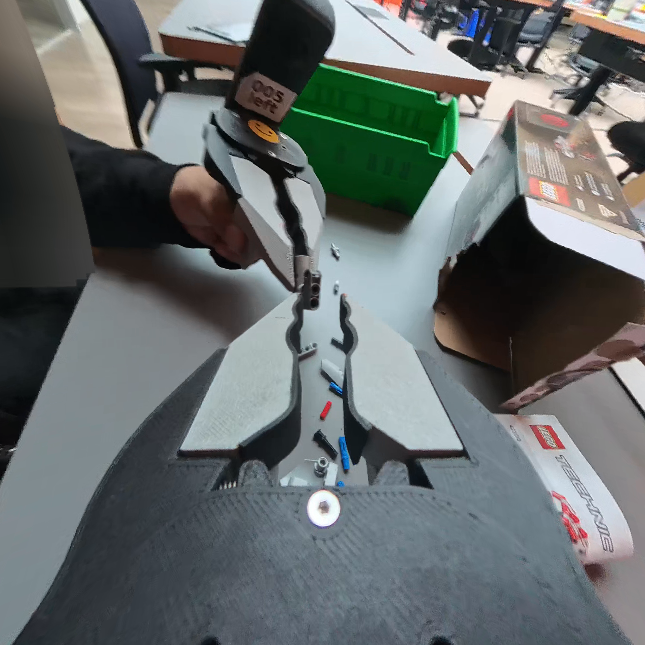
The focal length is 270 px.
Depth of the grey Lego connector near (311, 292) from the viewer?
6.1 in
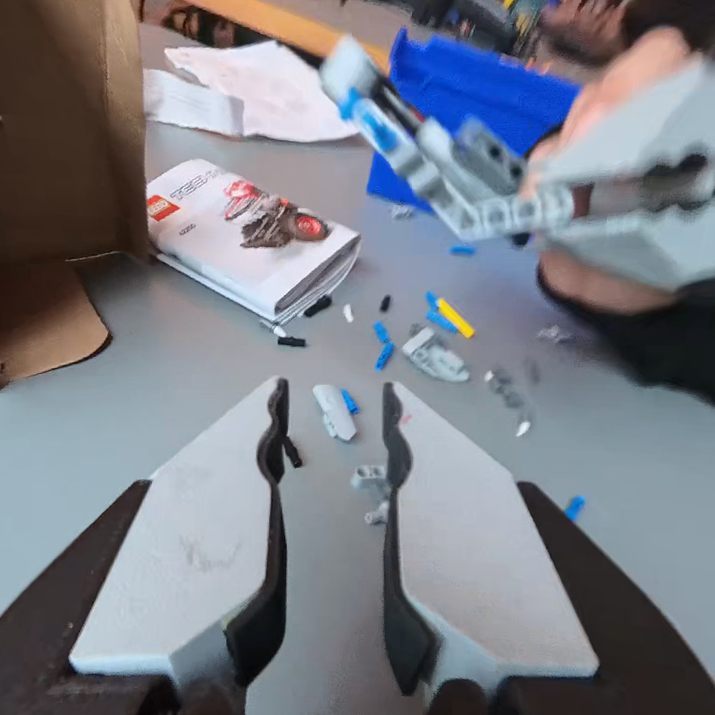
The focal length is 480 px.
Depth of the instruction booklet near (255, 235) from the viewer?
12.5 in
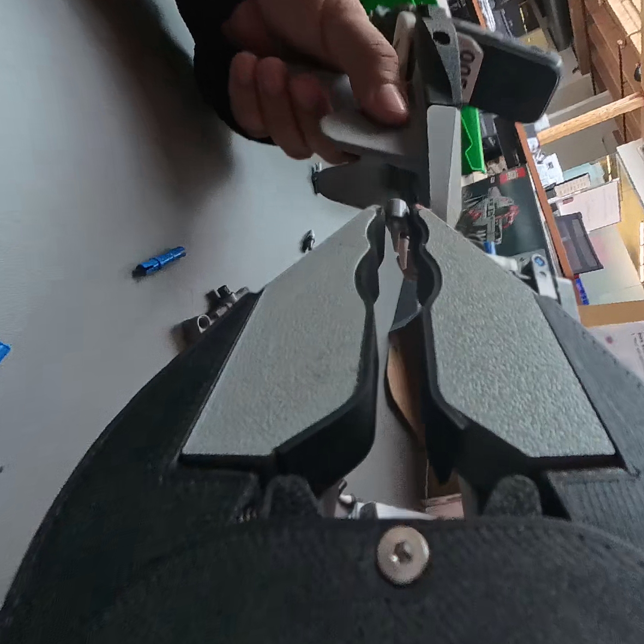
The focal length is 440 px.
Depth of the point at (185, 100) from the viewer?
9.0 in
